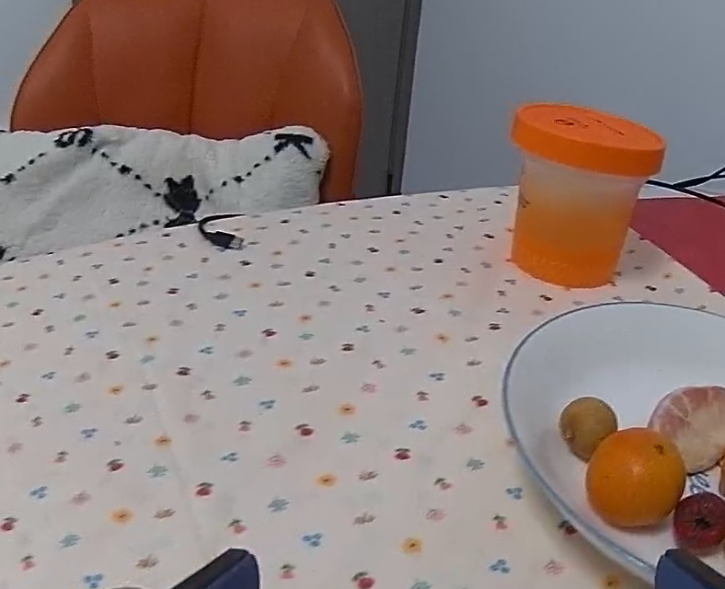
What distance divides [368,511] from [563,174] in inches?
9.89

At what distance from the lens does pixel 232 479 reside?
0.283 m

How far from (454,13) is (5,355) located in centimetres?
150.9

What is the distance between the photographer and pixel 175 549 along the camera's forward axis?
248 millimetres

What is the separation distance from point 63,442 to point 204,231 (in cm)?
22.4

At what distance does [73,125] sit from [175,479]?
712 millimetres

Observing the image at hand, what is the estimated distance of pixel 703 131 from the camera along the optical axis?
99.9cm

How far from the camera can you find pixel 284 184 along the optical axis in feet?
2.660

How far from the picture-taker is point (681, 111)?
1034 millimetres

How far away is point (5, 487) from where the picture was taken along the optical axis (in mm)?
271

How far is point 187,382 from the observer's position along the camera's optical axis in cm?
34.2

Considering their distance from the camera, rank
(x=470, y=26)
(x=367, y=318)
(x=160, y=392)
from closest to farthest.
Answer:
1. (x=160, y=392)
2. (x=367, y=318)
3. (x=470, y=26)

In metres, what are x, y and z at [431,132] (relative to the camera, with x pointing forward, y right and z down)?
(1.796, 0.173, -0.436)

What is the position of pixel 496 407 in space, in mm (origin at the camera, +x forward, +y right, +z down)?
(333, 66, 56)

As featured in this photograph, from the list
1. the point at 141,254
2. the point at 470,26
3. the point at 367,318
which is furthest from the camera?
the point at 470,26

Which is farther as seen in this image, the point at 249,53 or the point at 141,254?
the point at 249,53

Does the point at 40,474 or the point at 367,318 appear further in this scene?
the point at 367,318

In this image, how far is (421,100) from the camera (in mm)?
1819

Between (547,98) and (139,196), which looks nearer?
(139,196)

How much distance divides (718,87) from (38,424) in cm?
103.9

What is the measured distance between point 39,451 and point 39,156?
1.911 feet

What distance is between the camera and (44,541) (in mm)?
246

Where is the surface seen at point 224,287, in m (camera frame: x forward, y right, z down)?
(0.428, -0.087, -0.006)
